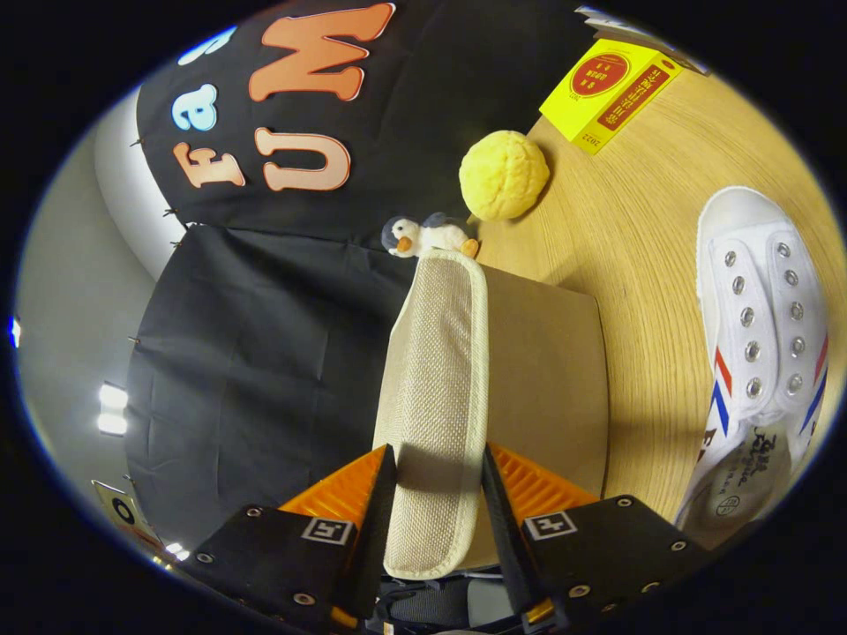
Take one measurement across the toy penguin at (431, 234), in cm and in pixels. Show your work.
True span ≈ 18.6 cm
Edge pixels: (381, 234), (467, 235)
Span in pixels = √((467 - 381)² + (235 - 234)²) = 86 px
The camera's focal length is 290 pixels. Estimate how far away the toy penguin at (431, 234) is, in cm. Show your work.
Distance from the camera = focal length · true span / span in pixels = 290 · 18.6 / 86 = 62.7 cm
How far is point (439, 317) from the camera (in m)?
0.161
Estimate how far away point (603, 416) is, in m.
0.198
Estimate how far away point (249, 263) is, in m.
1.005
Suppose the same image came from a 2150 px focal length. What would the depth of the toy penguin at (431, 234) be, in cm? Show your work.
Distance from the camera = focal length · true span / span in pixels = 2150 · 18.6 / 86 = 465.0 cm
